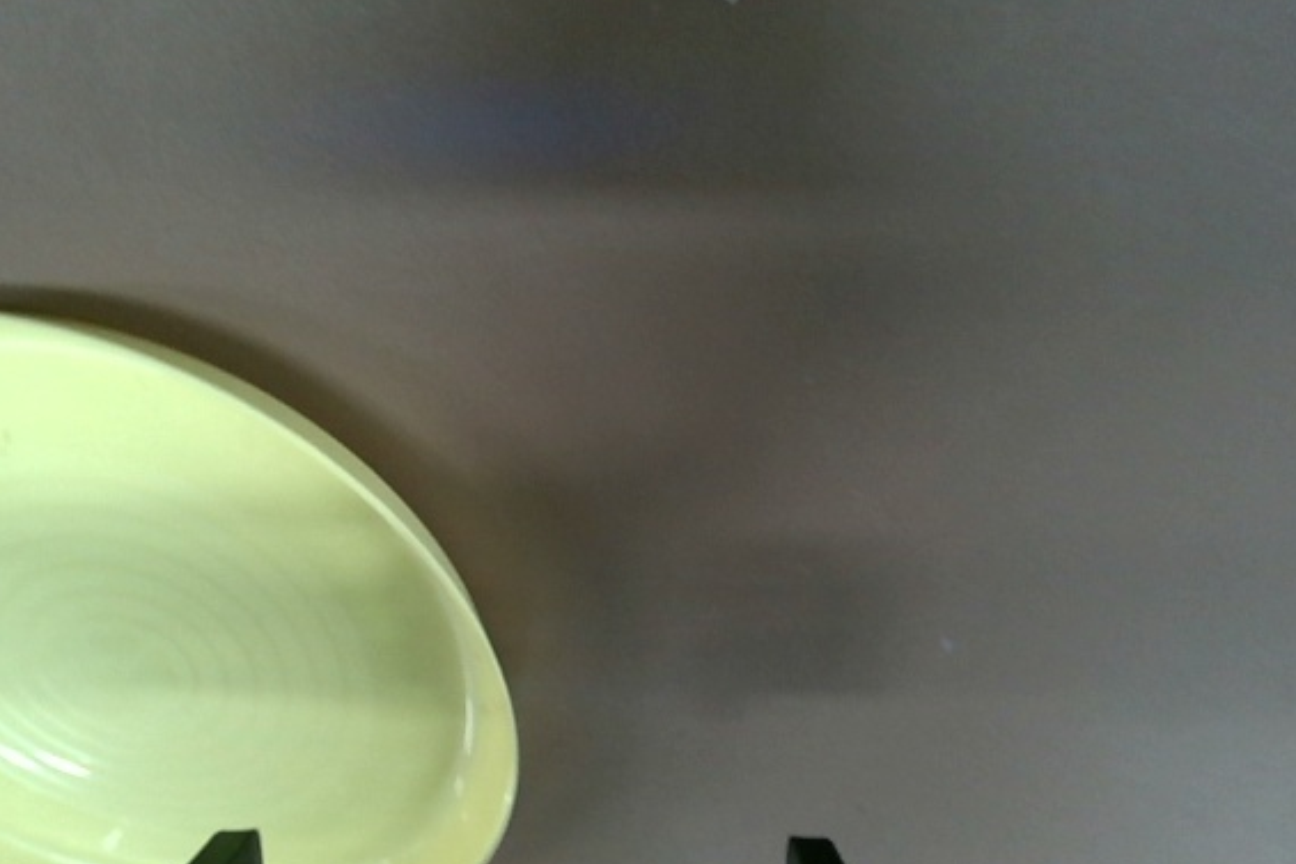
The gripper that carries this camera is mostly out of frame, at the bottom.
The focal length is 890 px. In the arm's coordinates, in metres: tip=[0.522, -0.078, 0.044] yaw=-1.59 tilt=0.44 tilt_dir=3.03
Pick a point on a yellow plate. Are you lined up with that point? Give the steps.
Yellow plate: at (154, 622)
Where the gripper would land: (550, 675)
Offset right in the picture ≈ -0.087 m
Offset up in the picture ≈ 0.016 m
Picture right, in the arm's axes = (cos(yaw), sin(yaw)) = (cos(-1.59), sin(-1.59)) = (-0.019, -1.000)
Picture up, in the arm's axes = (-sin(yaw), cos(yaw)) = (1.000, -0.019)
Move = offset right × picture right + offset up × picture up = -0.087 × (-0.019, -1.000) + 0.016 × (1.000, -0.019) = (0.018, 0.087) m
Goal = tip + move = (0.522, -0.078) + (0.018, 0.087) = (0.540, 0.009) m
Length of the move = √(0.018² + 0.087²) = 0.089 m
Lined up (within 0.02 m)? 0.089 ≥ 0.02, so no
